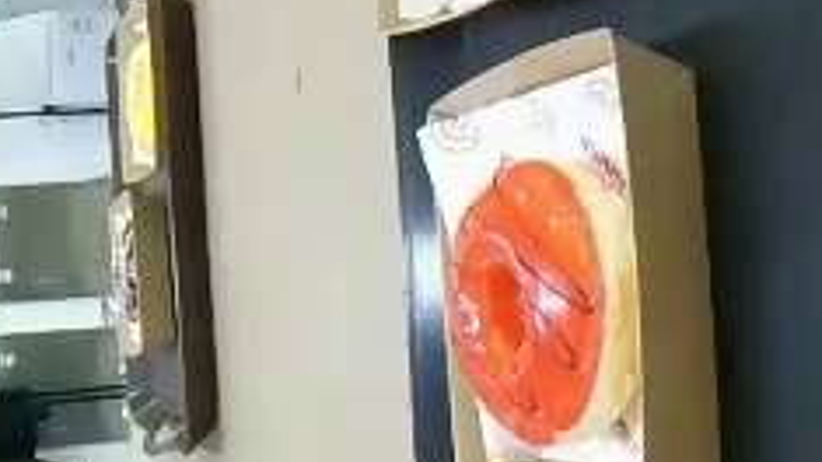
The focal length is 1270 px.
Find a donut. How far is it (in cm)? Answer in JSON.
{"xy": [543, 292], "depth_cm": 39.2}
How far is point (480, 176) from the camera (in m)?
0.423
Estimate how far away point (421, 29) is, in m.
0.500
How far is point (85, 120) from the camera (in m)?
4.364
